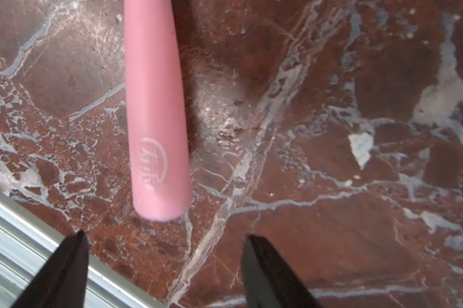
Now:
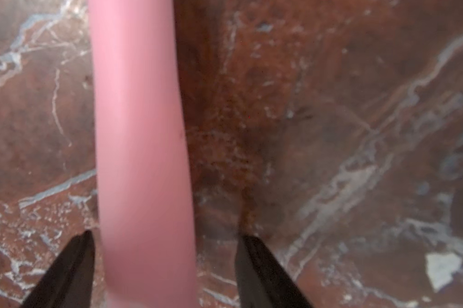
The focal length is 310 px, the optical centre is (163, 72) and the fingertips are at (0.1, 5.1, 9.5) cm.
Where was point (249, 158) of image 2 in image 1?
[221, 66]
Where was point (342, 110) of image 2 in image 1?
[273, 25]
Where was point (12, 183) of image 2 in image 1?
[66, 100]
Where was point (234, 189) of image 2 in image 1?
[213, 92]
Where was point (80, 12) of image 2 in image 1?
out of view
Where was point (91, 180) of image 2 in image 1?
[119, 92]
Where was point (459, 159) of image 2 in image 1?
[351, 55]
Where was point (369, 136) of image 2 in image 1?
[293, 43]
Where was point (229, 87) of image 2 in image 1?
[204, 15]
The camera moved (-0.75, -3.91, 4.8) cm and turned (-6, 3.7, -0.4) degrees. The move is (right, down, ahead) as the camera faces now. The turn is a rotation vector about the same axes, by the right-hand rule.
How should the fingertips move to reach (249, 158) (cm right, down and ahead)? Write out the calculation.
In image 1: (221, 66)
Lens distortion: small
Corrected for the turn = (221, 66) rotated by (6, -3.7, 0.4) degrees = (201, 34)
Shift in y = 34 - 158 = -124 px
Pixels from centre = 34 - 72 = -38 px
Depth = (focal length · move down - pixels from centre · move ahead) / shift = (310 · (-3.91) - (-38) · 4.8) / (-124) = (-1212.1 - (-182.4)) / (-124) = -1029.7 / (-124) = 8.3 cm
Right of the camera ≈ 2.3 cm
Down from the camera ≈ 2.1 cm
From the fingertips = (right, down, depth) - fingertips = (2.3, 2.1, 8.3) - (0.1, 5.1, 9.5) = (2.2, -3.0, -1.2) cm
Between the fingers? no
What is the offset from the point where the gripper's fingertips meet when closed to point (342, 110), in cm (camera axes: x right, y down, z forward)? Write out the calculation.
In image 1: (273, 25)
Lens distortion: small
Corrected for the turn = (273, 25) rotated by (6, -3.7, 0.4) degrees = (253, -7)
Shift in y = -7 - 110 = -117 px
Pixels from centre = -7 - 72 = -79 px
Depth = (focal length · move down - pixels from centre · move ahead) / shift = (310 · (-3.91) - (-79) · 4.8) / (-117) = (-1212.1 - (-379.2)) / (-117) = -832.9 / (-117) = 7.1 cm
Right of the camera = (x - centre x) · depth / focal length = (342 - 163) · 7.1 / 310 = 4.1 cm
Down from the camera = (y - centre y) · depth / focal length = (110 - 72) · 7.1 / 310 = 0.9 cm
From the fingertips = (right, down, depth) - fingertips = (4.1, 0.9, 7.1) - (0.1, 5.1, 9.5) = (4.0, -4.2, -2.4) cm
Between the fingers? no
